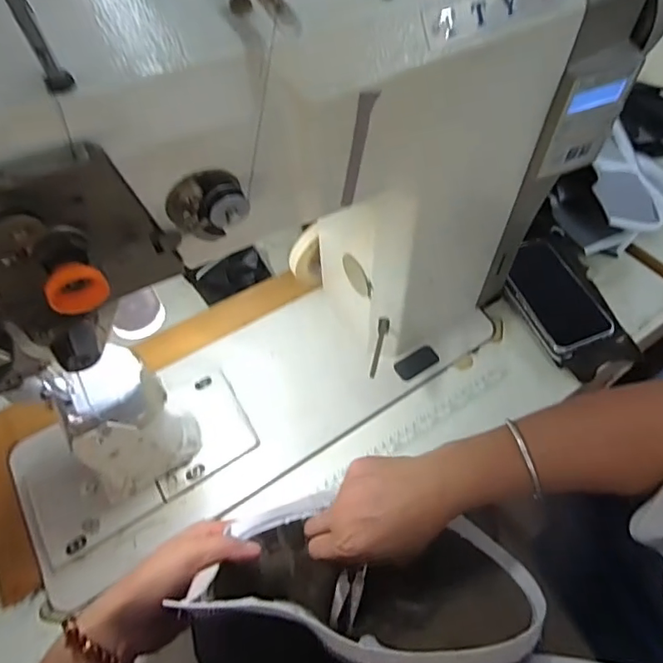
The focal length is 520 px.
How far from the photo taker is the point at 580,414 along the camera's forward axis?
390 mm

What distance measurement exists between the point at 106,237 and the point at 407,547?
31.0cm

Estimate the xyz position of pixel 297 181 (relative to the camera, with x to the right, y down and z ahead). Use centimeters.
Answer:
(-1.9, -8.8, 29.8)

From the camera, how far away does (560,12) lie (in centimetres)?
29.6

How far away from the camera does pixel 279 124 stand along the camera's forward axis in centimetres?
26.2

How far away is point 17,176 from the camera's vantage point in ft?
0.698

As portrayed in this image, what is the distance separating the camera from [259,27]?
240mm

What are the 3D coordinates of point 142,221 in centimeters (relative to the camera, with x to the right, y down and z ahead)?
(-9.4, -5.8, 27.4)

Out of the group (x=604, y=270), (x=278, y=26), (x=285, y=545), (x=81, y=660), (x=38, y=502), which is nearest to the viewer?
(x=278, y=26)

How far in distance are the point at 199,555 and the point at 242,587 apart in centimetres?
6.3

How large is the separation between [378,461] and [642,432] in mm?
210

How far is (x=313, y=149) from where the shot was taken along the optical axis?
11.25 inches

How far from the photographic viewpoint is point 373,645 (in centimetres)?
33.0

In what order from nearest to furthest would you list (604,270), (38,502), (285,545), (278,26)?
(278,26) → (285,545) → (38,502) → (604,270)

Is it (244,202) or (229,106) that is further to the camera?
(244,202)

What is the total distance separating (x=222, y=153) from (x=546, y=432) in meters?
0.311

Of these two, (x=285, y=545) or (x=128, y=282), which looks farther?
(x=285, y=545)

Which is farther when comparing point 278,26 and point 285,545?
point 285,545

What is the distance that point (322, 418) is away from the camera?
1.966 ft

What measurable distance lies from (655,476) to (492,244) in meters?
0.264

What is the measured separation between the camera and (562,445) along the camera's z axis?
1.293 ft

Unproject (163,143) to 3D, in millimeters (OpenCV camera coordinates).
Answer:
(-78, -91, 250)

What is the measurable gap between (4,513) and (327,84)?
1.723ft
